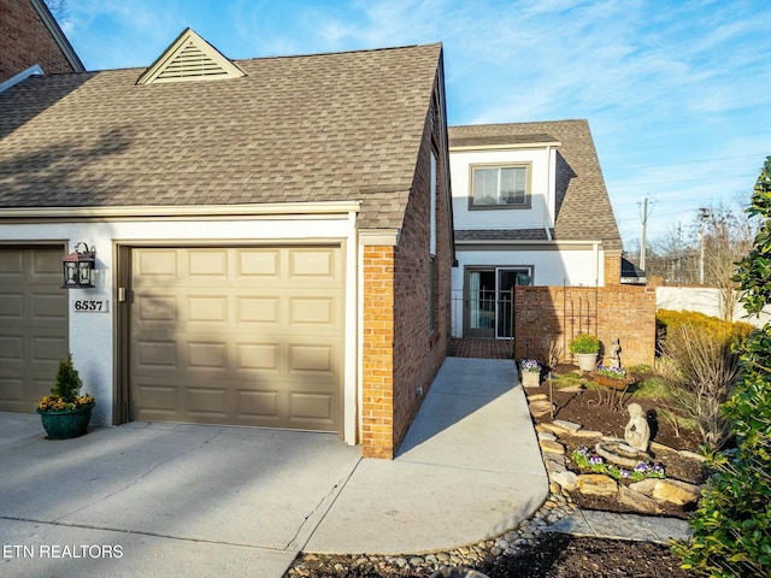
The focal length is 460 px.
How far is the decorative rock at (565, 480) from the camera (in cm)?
481.6
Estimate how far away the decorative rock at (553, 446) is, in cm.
575.4
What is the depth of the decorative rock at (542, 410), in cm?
748.4
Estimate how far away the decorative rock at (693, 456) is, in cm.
553.1
